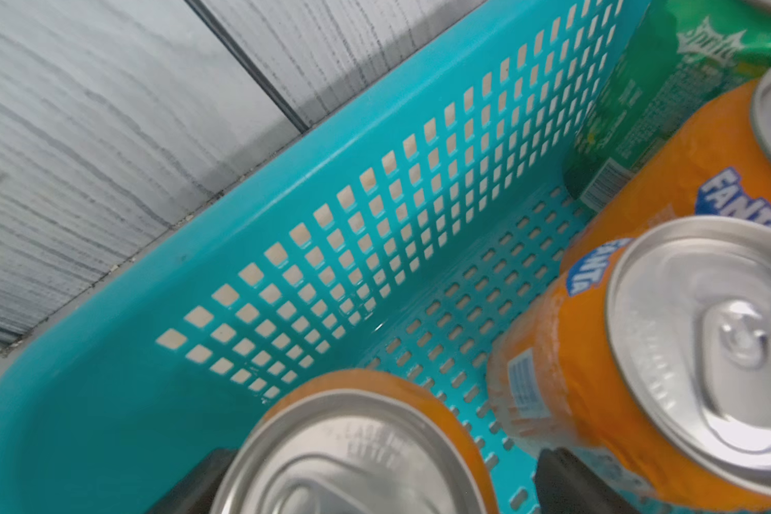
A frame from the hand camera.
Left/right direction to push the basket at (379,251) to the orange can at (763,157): right.
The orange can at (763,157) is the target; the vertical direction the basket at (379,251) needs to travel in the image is up.
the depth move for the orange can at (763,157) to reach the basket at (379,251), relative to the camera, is farther
